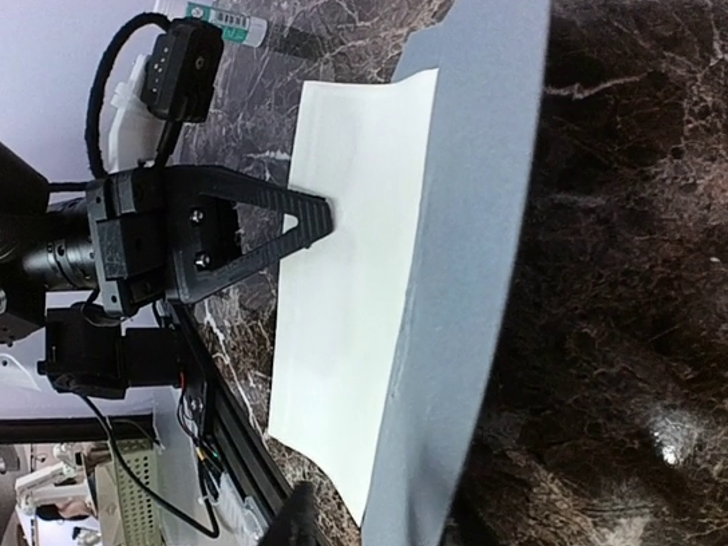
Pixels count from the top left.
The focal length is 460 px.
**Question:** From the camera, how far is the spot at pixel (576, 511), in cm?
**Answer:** About 11.2cm.

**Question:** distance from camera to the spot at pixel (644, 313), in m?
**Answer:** About 0.101m.

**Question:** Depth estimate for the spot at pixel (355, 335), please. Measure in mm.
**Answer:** About 202mm.

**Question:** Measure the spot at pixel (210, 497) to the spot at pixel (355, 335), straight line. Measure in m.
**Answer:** About 0.306m.

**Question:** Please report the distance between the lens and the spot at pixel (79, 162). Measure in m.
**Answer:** About 0.497m.

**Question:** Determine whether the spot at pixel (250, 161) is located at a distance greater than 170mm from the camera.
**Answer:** Yes.

